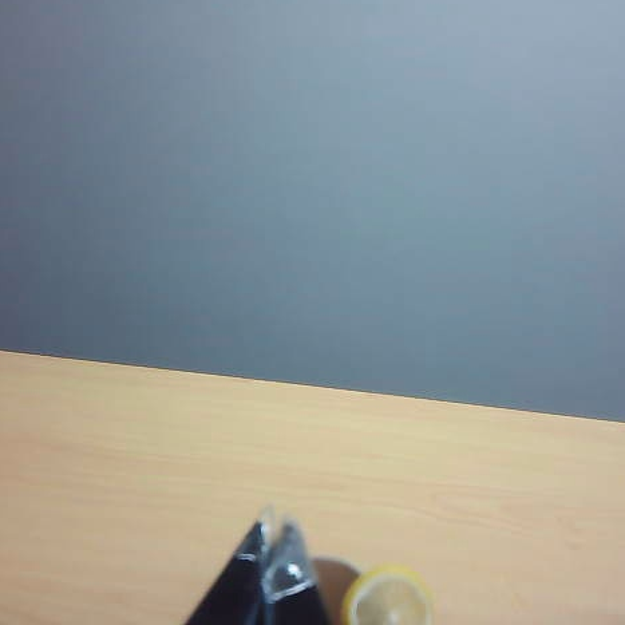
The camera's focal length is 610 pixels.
Operator: Relative to the gripper, is the lemon slice positioned on the left or the right in this image?
A) left
B) right
Robot: B
Operator: Judging by the camera view, is the paper cup within 0.6 m of the gripper's fingertips, straight-line?
A) No
B) Yes
Robot: B
